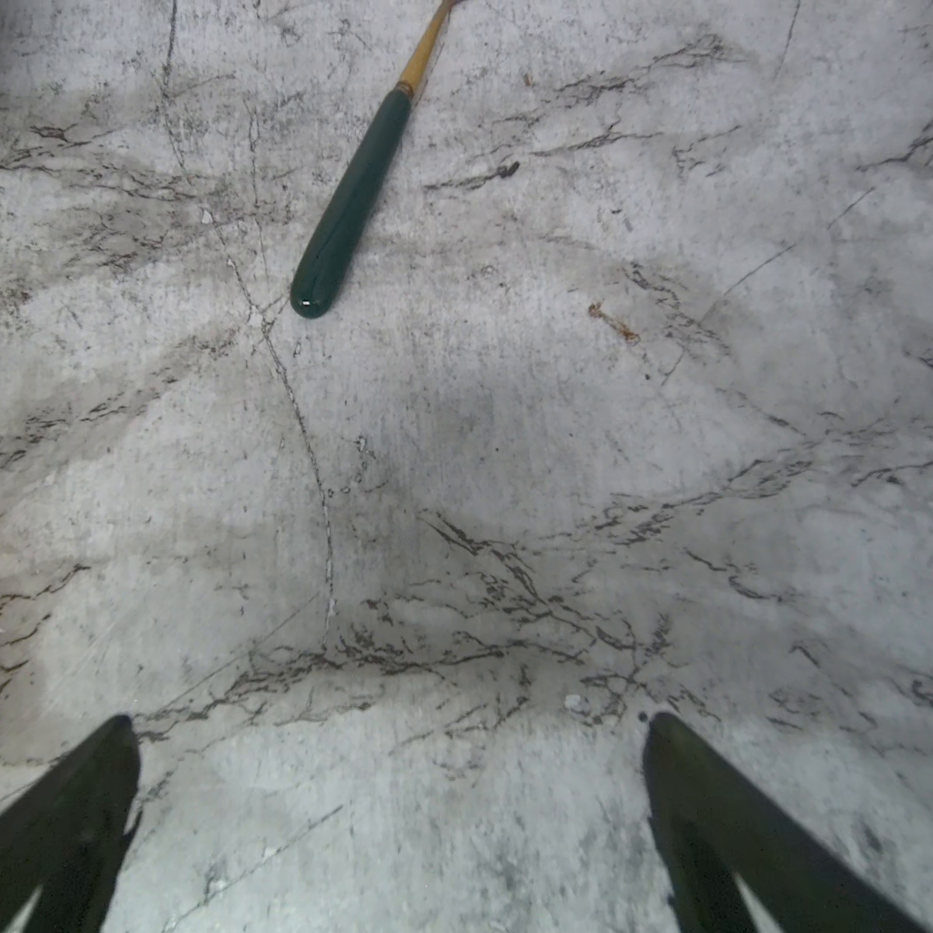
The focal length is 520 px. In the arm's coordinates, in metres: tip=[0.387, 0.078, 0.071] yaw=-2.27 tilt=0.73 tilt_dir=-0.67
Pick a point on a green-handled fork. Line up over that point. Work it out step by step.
Green-handled fork: at (351, 203)
Going straight down, the gripper lands at: (401, 698)
Error right in the image ≈ -0.017 m
Error up in the image ≈ 0.146 m
Image right, in the arm's axes = (cos(yaw), sin(yaw)) = (cos(-2.27), sin(-2.27)) = (-0.644, -0.765)
Image up, in the arm's axes = (-sin(yaw), cos(yaw)) = (0.765, -0.644)
Move = error right × image right + error up × image up = -0.017 × (-0.644, -0.765) + 0.146 × (0.765, -0.644) = (0.123, -0.081) m
Goal = tip + move = (0.387, 0.078) + (0.123, -0.081) = (0.510, -0.003) m
Length of the move = √(0.123² + (-0.081)²) = 0.147 m
Lined up before the move (within 0.02 m)? 0.147 ≥ 0.02, so no
